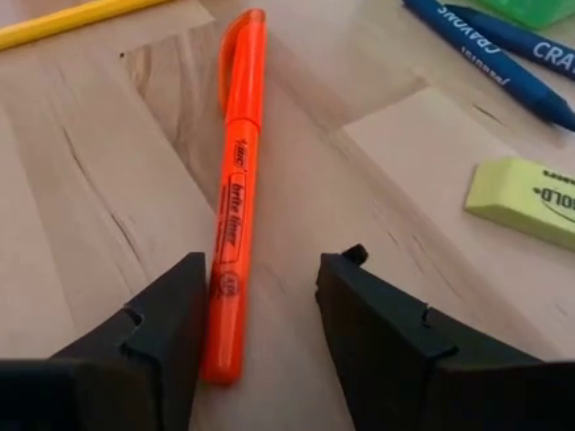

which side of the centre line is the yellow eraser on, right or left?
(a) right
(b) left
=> a
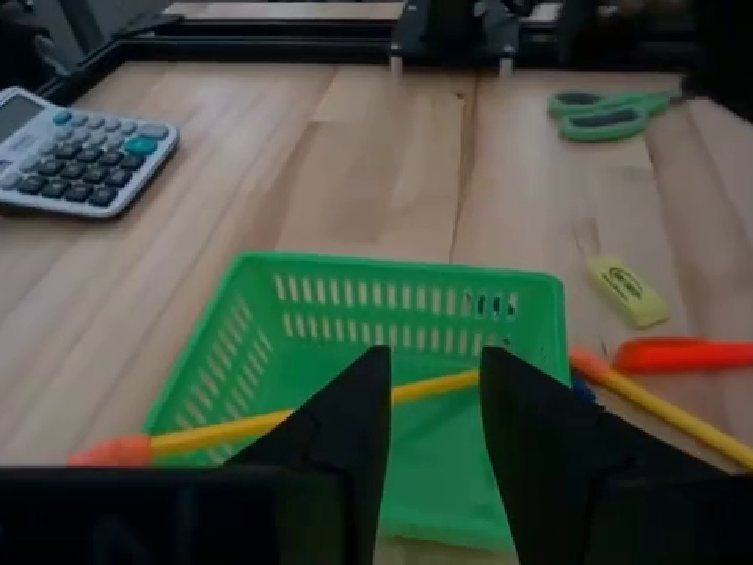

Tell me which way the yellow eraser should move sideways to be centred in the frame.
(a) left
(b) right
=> a
